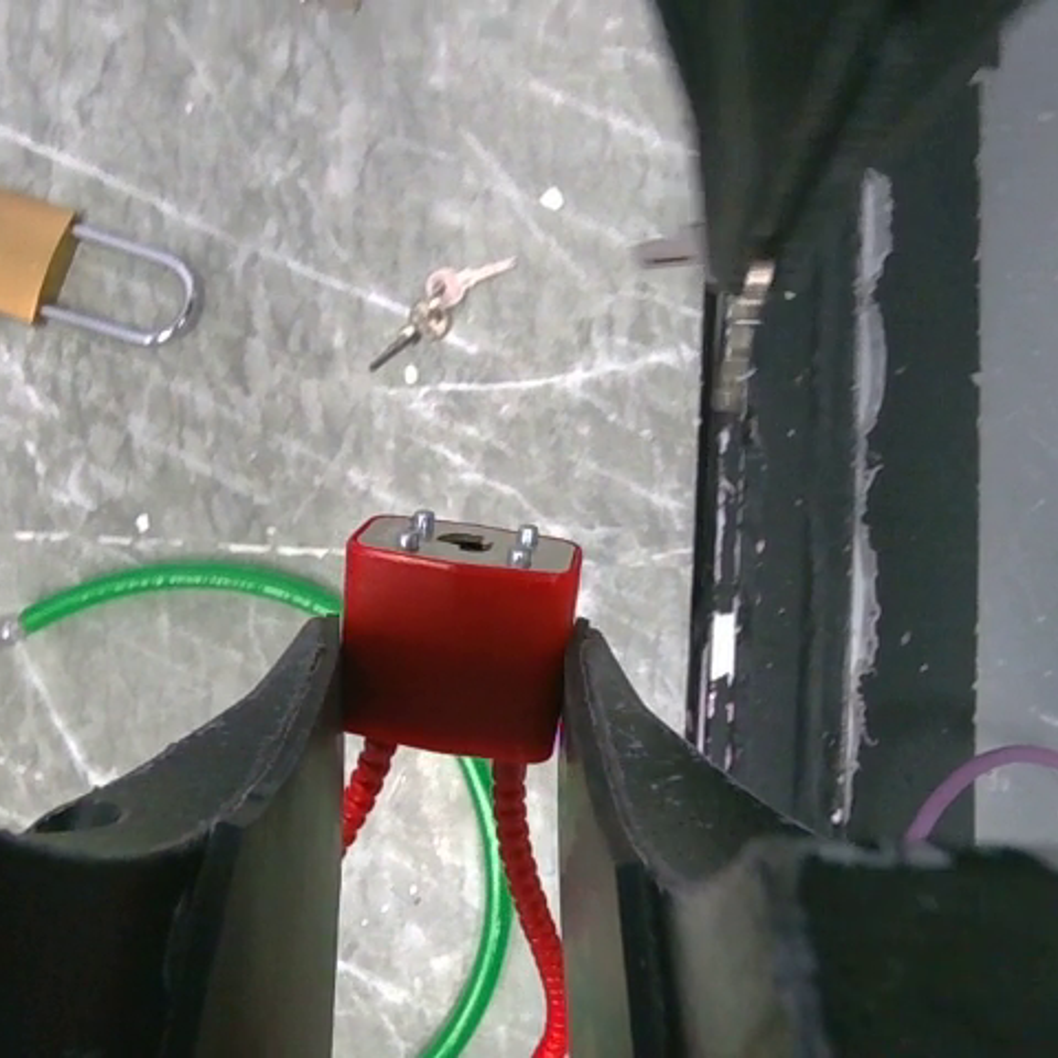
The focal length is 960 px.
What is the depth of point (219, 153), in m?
0.456
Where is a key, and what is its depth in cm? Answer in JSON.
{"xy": [450, 281], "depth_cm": 44.7}
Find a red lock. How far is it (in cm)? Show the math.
Pixel: (455, 589)
Edges: (438, 750), (468, 525)
Span in the image = √((468 - 438)² + (750 - 525)²) = 227 px
True span ≈ 3.3 cm
Depth = focal length × true span / span in the image = 960 × 3.3 / 227 = 14.0 cm
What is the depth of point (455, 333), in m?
0.446
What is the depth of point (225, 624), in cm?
43.9
